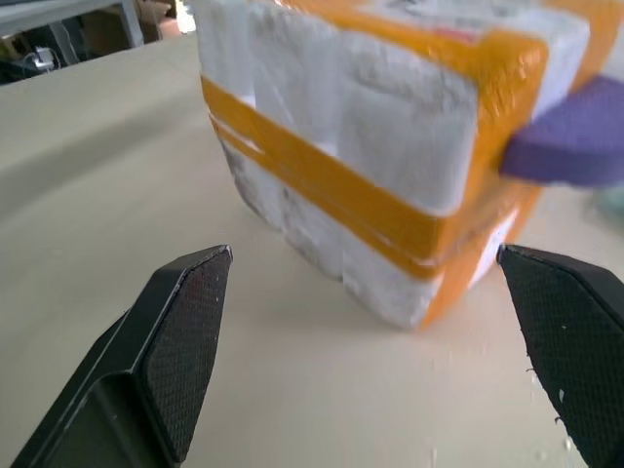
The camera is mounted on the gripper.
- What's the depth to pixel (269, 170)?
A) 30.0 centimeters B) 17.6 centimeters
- A) 30.0 centimeters
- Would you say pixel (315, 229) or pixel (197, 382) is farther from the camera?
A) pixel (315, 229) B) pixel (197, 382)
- A) pixel (315, 229)
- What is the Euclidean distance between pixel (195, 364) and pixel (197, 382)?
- 0.4 centimeters
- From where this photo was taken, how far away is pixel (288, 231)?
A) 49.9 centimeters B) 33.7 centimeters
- B) 33.7 centimeters
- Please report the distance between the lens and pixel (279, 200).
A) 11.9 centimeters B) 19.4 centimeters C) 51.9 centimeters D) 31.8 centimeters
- D) 31.8 centimeters
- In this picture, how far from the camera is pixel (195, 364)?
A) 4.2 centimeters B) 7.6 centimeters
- B) 7.6 centimeters
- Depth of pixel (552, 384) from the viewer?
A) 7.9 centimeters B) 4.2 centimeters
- A) 7.9 centimeters
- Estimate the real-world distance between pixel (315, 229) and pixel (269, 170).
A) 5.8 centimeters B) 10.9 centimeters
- A) 5.8 centimeters
